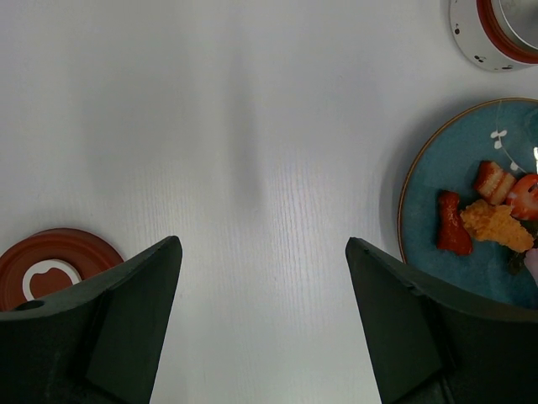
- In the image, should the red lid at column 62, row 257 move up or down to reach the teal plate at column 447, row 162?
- up
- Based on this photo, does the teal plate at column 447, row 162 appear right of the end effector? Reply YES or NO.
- YES
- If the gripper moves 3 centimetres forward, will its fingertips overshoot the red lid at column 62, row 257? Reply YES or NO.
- NO
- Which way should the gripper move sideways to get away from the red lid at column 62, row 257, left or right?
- right
